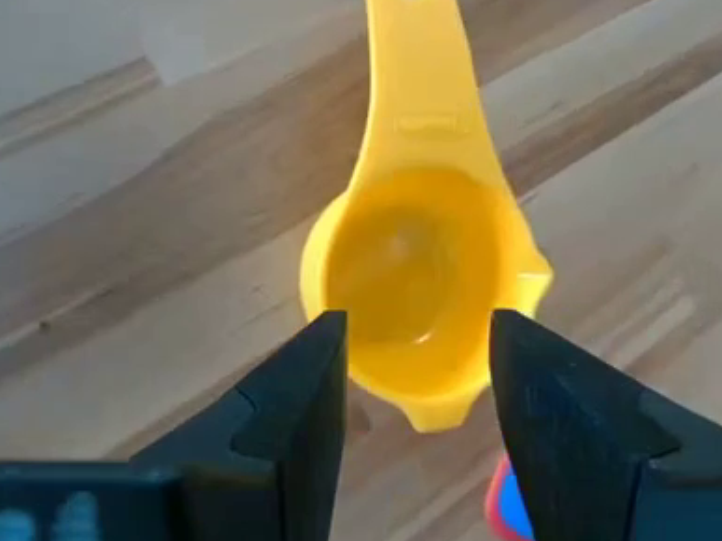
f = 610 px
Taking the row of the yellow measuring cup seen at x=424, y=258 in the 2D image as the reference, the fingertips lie below it.
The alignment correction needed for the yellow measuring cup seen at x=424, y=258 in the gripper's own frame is 7 mm to the right and 21 mm down.
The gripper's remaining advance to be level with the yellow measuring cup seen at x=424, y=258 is 92 mm.
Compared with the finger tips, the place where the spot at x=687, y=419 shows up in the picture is lower.
